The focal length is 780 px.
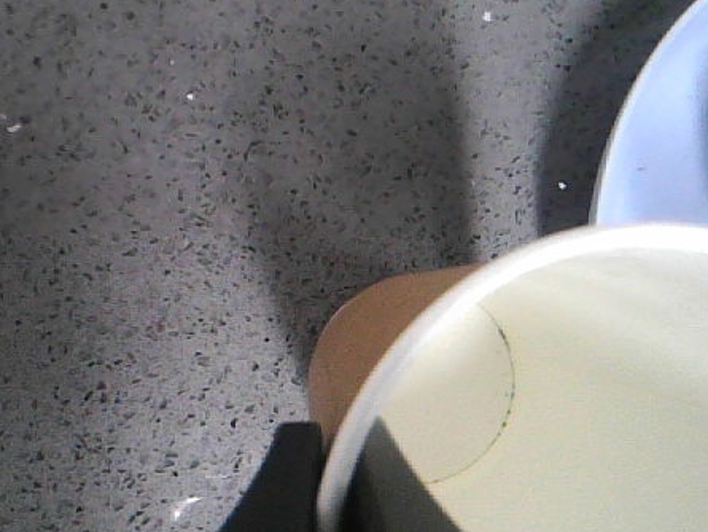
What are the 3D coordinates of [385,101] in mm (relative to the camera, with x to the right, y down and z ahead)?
(10, -52, 246)

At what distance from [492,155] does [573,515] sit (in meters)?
0.125

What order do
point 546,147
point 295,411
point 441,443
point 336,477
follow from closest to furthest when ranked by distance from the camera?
point 336,477 < point 441,443 < point 295,411 < point 546,147

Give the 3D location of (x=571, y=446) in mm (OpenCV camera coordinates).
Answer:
(48, 40, 175)

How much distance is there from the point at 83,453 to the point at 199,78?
11.4 centimetres

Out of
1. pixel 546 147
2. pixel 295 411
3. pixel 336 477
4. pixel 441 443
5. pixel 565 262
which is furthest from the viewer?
pixel 546 147

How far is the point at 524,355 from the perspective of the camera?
20.5cm

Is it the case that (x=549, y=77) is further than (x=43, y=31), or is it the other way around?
(x=549, y=77)

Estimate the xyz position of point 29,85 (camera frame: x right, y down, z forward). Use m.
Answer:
(-0.093, -0.052, 0.224)

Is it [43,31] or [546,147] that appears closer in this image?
[43,31]

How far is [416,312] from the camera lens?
0.434 feet

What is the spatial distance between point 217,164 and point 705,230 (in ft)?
0.527

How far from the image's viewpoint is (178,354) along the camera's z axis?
227 millimetres

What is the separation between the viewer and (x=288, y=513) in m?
0.087

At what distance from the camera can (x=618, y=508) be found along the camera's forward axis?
0.506ft

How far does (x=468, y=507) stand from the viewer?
0.189 metres

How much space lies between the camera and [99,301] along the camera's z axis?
0.223 m

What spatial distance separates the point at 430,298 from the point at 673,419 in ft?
0.183

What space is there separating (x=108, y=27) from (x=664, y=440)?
184 mm

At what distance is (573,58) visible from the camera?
0.261m

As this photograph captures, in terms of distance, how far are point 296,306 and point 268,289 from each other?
0.010 meters

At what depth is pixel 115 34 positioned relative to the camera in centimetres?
23.0

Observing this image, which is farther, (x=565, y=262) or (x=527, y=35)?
(x=527, y=35)
